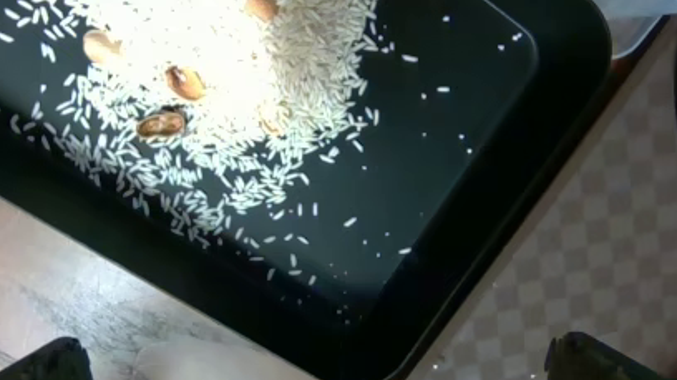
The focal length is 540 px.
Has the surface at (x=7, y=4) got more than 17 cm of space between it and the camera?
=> yes
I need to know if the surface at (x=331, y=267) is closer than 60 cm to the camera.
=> yes
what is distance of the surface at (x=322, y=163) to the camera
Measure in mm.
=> roughly 247 mm
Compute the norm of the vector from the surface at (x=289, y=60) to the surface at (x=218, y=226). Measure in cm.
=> roughly 8.2 cm
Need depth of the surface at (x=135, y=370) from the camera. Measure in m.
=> roughly 0.259 m
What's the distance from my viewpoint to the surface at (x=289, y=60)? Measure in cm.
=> roughly 23.4 cm
